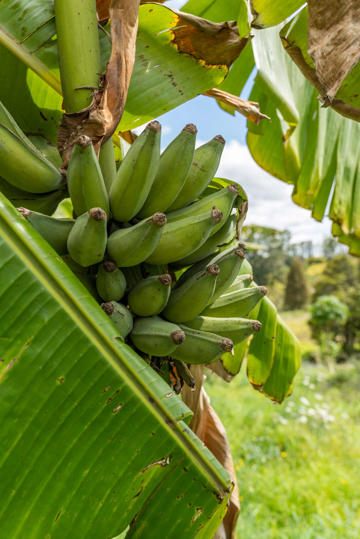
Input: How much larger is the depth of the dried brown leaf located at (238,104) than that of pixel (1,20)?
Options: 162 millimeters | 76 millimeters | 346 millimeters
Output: 162 millimeters
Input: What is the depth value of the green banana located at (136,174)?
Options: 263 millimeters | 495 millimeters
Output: 495 millimeters
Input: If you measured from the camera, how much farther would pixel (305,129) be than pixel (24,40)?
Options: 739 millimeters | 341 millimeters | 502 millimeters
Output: 502 millimeters
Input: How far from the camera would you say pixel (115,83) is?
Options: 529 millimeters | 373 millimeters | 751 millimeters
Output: 529 millimeters
